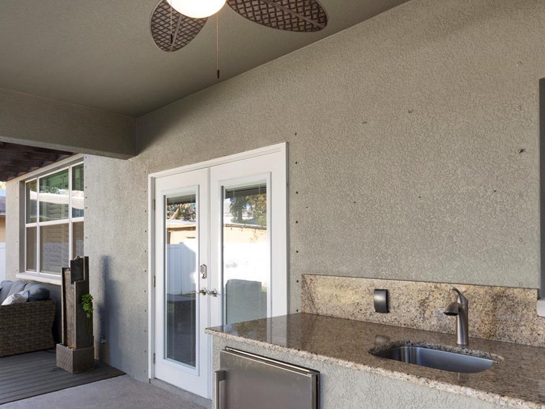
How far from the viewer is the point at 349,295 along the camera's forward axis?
8.44 feet

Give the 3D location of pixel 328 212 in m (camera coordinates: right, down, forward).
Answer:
(0.36, 0.05, 2.79)

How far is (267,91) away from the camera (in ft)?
10.7

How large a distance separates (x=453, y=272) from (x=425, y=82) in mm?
1007

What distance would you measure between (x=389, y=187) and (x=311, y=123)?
75 cm

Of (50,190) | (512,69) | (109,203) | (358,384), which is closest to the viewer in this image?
(358,384)

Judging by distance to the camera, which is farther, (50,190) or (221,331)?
(50,190)

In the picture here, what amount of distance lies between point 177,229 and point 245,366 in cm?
229

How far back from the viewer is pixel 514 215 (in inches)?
78.6

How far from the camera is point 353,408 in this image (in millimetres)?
1712

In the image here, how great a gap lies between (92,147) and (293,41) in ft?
7.94

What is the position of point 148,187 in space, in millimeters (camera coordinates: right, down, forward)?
(-1284, -166, 4467)

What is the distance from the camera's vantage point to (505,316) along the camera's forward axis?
1.97 metres

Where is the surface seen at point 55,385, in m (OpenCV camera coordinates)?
(-2.21, 1.85, 4.34)

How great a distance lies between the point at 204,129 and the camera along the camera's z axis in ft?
12.5

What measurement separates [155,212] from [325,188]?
221 cm

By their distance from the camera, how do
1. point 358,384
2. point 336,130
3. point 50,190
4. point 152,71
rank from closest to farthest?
point 358,384, point 336,130, point 152,71, point 50,190

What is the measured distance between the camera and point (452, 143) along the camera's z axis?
2.22 meters

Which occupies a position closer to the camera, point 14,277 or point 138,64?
point 138,64

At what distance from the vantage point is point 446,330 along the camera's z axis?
214 centimetres

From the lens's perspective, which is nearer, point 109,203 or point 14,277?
point 109,203

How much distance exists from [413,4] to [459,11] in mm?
272

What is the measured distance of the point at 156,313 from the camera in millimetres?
4349
